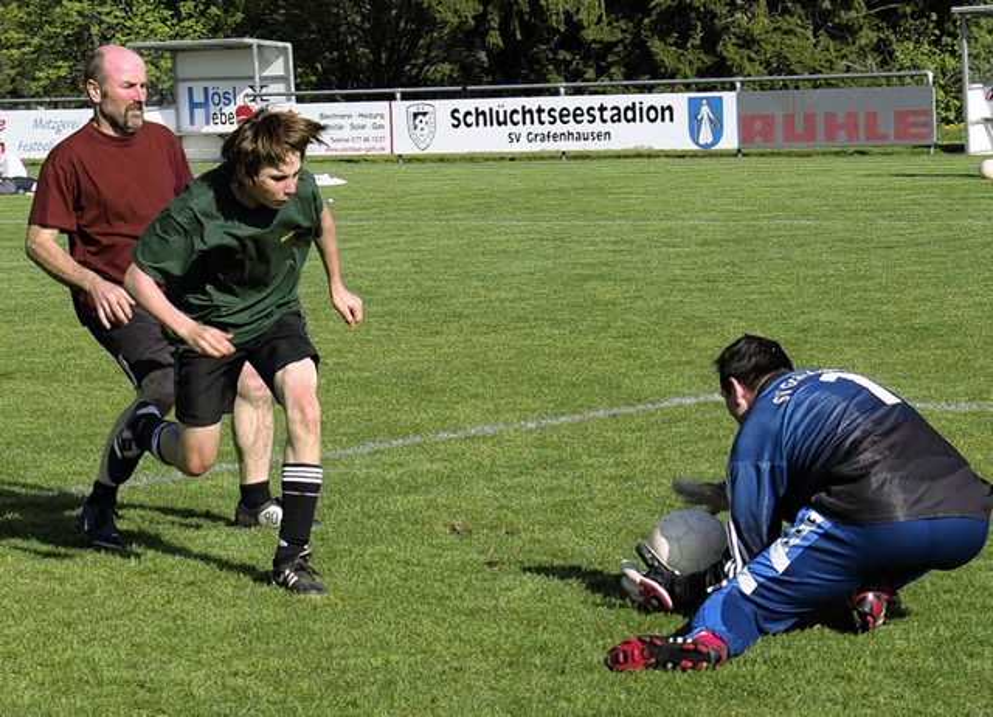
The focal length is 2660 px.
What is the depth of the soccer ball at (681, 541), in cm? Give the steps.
Endpoints: (646, 541), (727, 541)
Real span ≈ 27.6 cm
Span in pixels = 727 - 646 = 81 px
Distance = focal length · real span / span in pixels = 2660 · 27.6 / 81 = 906.4 cm
